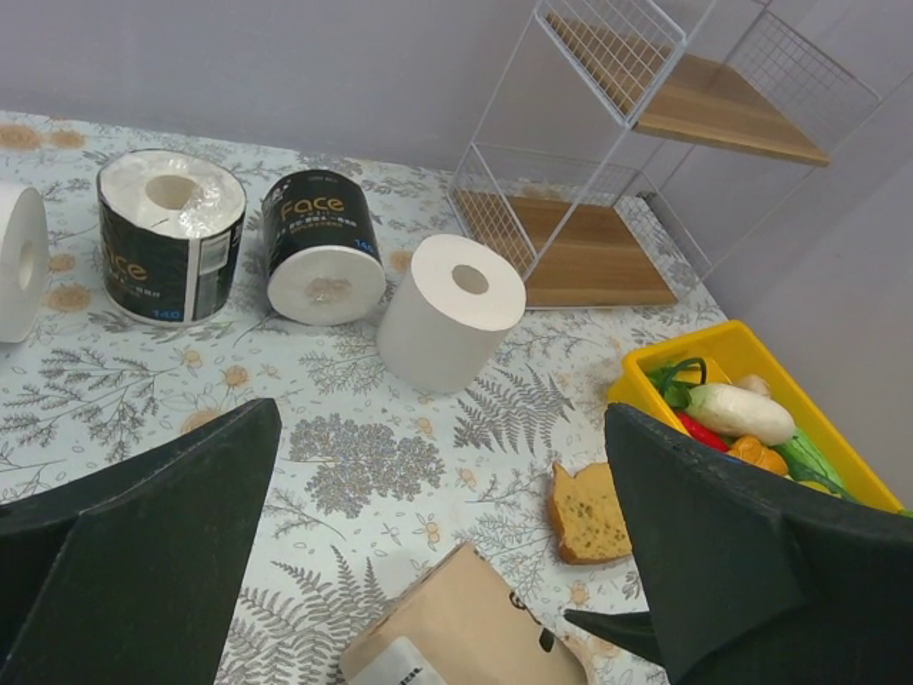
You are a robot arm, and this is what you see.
left shift needed to align gripper with the plain white paper-towel roll seen at (458,303)? Return a boolean. false
Teleop check — nudging the hand 400 mm forward, would it still be short of the plain white paper-towel roll seen at (458,303)? Return a boolean. false
